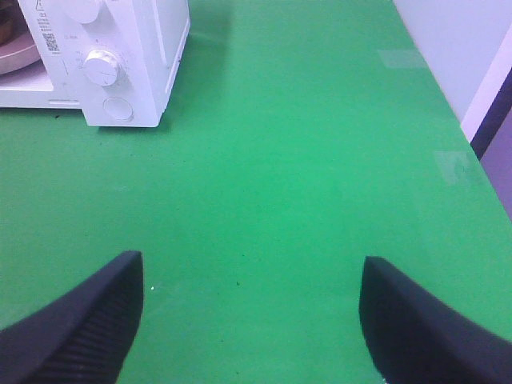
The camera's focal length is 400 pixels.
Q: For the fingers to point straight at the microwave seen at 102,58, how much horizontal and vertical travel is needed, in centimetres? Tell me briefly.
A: That's 15.9 centimeters left and 3.8 centimeters up.
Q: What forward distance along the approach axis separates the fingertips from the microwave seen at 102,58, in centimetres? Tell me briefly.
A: The microwave seen at 102,58 is 35.5 centimeters ahead.
